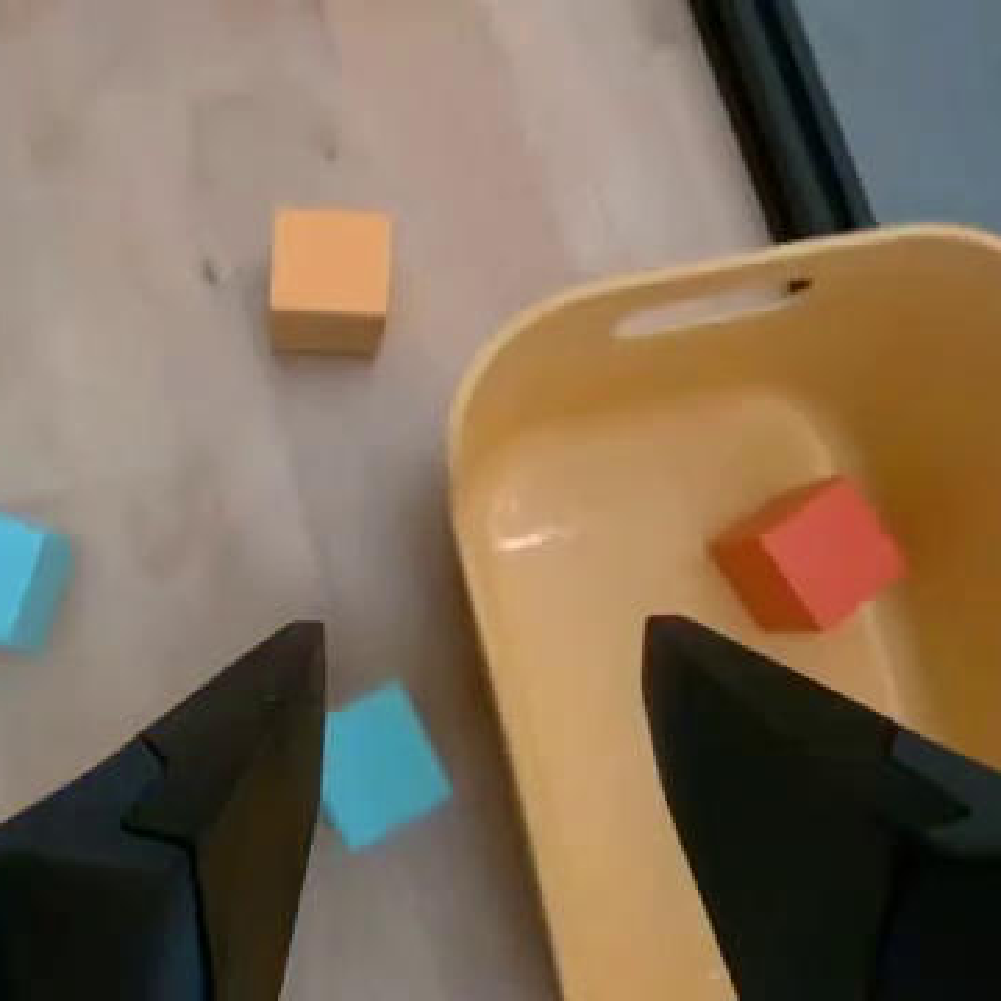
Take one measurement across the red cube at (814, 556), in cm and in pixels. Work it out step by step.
Real span ~ 4.0 cm
Endpoints: (744, 603), (876, 515)
Span in the image = sqrt((876 - 744)**2 + (603 - 515)**2) = 159 px
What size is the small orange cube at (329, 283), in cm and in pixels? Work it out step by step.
Real span ~ 3.8 cm
Endpoints: (325, 354), (334, 210)
Span in the image = sqrt((334 - 325)**2 + (354 - 210)**2) = 144 px
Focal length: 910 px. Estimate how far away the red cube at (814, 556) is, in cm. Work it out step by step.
Distance = focal length * real span / span in the image = 910 * 4.0 / 159 = 22.9 cm
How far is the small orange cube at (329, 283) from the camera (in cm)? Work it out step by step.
Distance = focal length * real span / span in the image = 910 * 3.8 / 144 = 24.0 cm
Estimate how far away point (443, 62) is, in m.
0.271
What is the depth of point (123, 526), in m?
0.242
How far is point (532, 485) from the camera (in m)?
0.251
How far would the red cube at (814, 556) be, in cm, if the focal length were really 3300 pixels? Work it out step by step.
Distance = focal length * real span / span in the image = 3300 * 4.0 / 159 = 83.0 cm
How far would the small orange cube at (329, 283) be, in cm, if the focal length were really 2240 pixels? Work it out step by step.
Distance = focal length * real span / span in the image = 2240 * 3.8 / 144 = 59.1 cm
